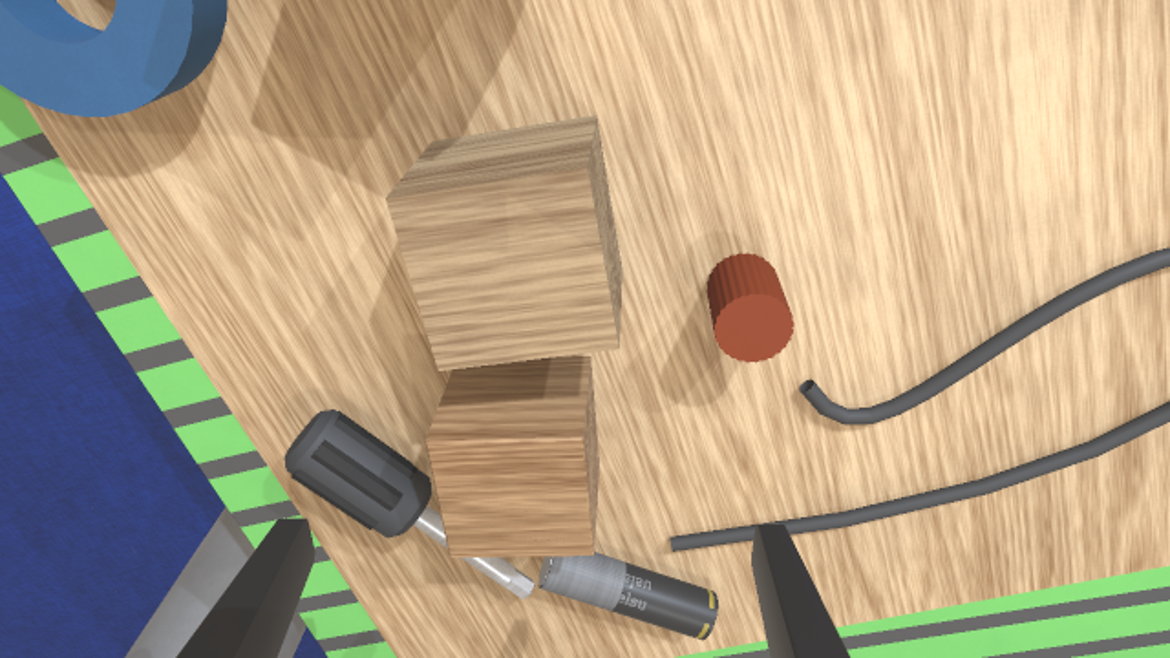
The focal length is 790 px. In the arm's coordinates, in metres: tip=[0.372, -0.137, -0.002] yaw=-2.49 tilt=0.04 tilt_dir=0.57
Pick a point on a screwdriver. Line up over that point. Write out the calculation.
Screwdriver: pixel (377, 487)
Where the gripper would land: (567, 318)
Offset right in the image ≈ -0.065 m
Offset up in the image ≈ -0.077 m
Image right, in the arm's axes = (cos(yaw), sin(yaw)) = (cos(-2.49), sin(-2.49)) = (-0.795, -0.606)
Image up, in the arm's axes = (-sin(yaw), cos(yaw)) = (0.606, -0.795)
Move = offset right · image right + offset up · image up = -0.065 · (-0.795, -0.606) + (-0.077) · (0.606, -0.795) = (0.005, 0.101) m
New position = tip + move = (0.372, -0.137) + (0.005, 0.101) = (0.377, -0.036) m
Length of the move = √(0.005² + 0.101²) = 0.101 m
Lined up already (within 0.02 m)? 0.101 ≥ 0.02, so no
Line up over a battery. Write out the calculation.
Battery: pixel (631, 593)
Where the gripper would land: (567, 318)
Offset right in the image ≈ 0.019 m
Offset up in the image ≈ -0.129 m
Image right, in the arm's axes = (cos(yaw), sin(yaw)) = (cos(-2.49), sin(-2.49)) = (-0.795, -0.606)
Image up, in the arm's axes = (-sin(yaw), cos(yaw)) = (0.606, -0.795)
Move = offset right · image right + offset up · image up = 0.019 · (-0.795, -0.606) + (-0.129) · (0.606, -0.795) = (-0.093, 0.091) m
New position = tip + move = (0.372, -0.137) + (-0.093, 0.091) = (0.279, -0.046) m
Length of the move = √((-0.093)² + 0.091²) = 0.130 m
Lined up already (within 0.02 m)? 0.130 ≥ 0.02, so no
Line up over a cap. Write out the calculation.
Cap: pixel (748, 307)
Where the gripper would land: (567, 318)
Offset right in the image ≈ 0.047 m
Offset up in the image ≈ -0.007 m
Image right, in the arm's axes = (cos(yaw), sin(yaw)) = (cos(-2.49), sin(-2.49)) = (-0.795, -0.606)
Image up, in the arm's axes = (-sin(yaw), cos(yaw)) = (0.606, -0.795)
Move = offset right · image right + offset up · image up = 0.047 · (-0.795, -0.606) + (-0.007) · (0.606, -0.795) = (-0.042, -0.023) m
New position = tip + move = (0.372, -0.137) + (-0.042, -0.023) = (0.330, -0.160) m
Length of the move = √((-0.042)² + (-0.023)²) = 0.048 m
Lined up already (within 0.02 m)? 0.048 ≥ 0.02, so no
